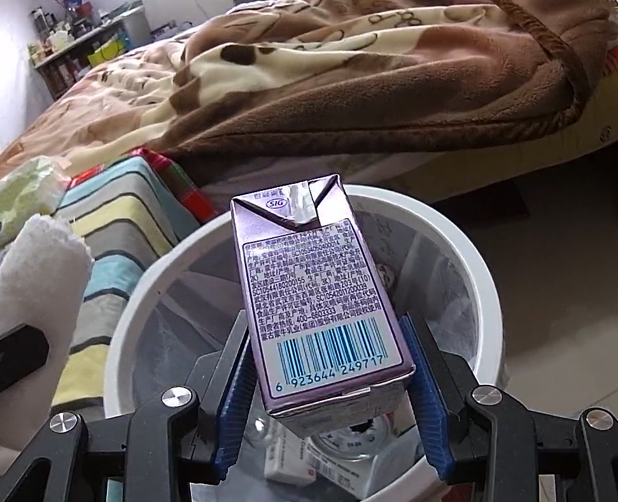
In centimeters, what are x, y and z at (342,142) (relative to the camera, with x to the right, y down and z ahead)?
(4.4, -14.3, 50.1)

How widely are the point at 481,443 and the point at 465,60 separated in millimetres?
577

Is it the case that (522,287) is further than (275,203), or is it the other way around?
(522,287)

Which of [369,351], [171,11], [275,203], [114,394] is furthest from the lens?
[171,11]

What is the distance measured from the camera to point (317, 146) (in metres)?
0.503

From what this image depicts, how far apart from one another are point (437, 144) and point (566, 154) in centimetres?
33.0

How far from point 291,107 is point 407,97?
0.159 metres

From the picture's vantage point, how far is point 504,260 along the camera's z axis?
78.2cm

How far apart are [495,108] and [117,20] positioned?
7.438 ft

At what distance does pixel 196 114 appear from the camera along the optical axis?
1.985 ft

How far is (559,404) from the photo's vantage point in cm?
54.1

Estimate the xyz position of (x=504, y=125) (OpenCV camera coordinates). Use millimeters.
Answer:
(271, -172, 477)

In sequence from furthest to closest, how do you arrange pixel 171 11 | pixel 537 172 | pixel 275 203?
pixel 171 11
pixel 537 172
pixel 275 203

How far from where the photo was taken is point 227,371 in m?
0.088

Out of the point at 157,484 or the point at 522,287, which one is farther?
the point at 522,287

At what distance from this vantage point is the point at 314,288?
100 mm

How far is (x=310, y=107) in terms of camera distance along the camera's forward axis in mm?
496

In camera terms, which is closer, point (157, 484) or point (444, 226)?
point (157, 484)

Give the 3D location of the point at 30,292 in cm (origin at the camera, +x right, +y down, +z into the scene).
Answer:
(-10.9, 1.8, 12.5)

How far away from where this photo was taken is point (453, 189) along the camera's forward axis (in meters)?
0.588

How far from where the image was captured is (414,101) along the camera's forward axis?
495mm

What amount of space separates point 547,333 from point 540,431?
713 mm

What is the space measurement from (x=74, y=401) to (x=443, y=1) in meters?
0.982
